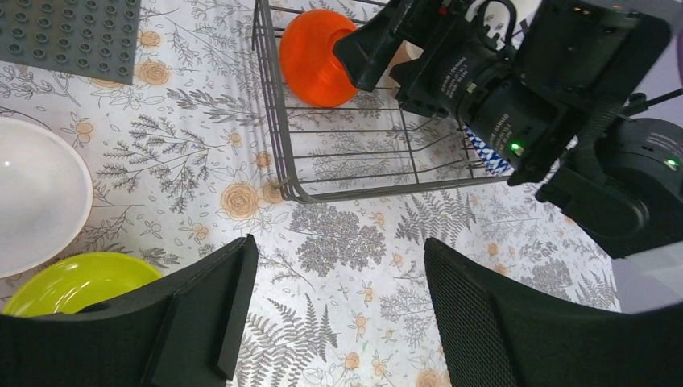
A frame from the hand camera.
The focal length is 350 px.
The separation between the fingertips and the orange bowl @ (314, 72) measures 28.0cm.
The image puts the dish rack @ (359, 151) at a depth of 46.1cm.
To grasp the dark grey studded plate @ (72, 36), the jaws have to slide left.
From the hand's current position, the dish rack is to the right.
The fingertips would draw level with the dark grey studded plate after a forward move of 24.4cm.
